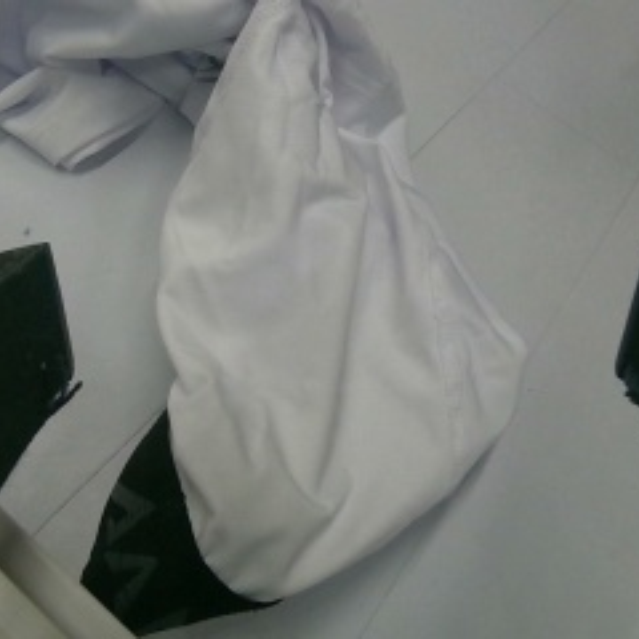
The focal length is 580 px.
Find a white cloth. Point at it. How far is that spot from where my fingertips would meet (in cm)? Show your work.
Where the fingertips would meet: pixel (329, 294), depth ≈ 10.8 cm
White cloth: pixel (344, 350), depth ≈ 16.7 cm
Forward = object depth - fingertip depth = 16.7 - 10.8 = 5.9 cm
Right of the fingertips ≈ 0.7 cm
Down from the fingertips ≈ 1.3 cm
Distance = √(forward² + right² + down²) = √(5.9² + 0.7² + 1.3²) = 6.1 cm
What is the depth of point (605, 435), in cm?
22.1
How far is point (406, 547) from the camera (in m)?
0.19
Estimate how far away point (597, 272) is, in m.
0.26
